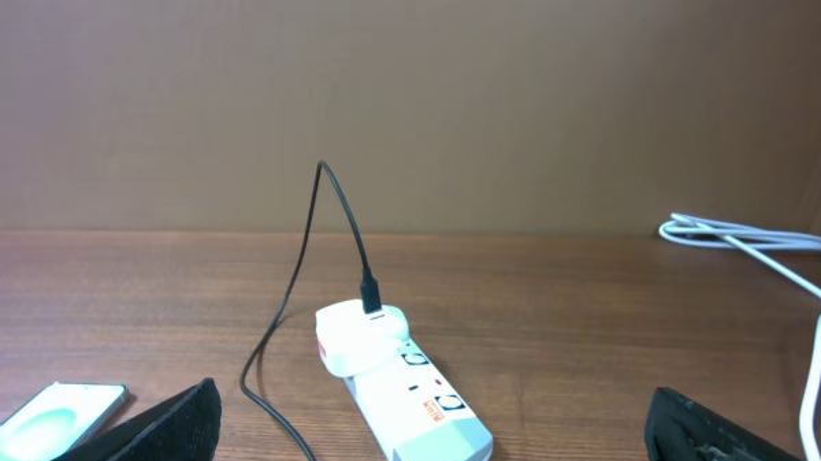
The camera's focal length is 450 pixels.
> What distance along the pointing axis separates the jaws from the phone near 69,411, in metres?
0.173 metres.
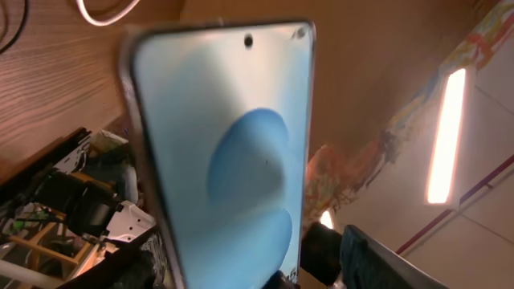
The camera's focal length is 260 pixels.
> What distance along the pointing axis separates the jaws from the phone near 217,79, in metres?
0.012 metres.
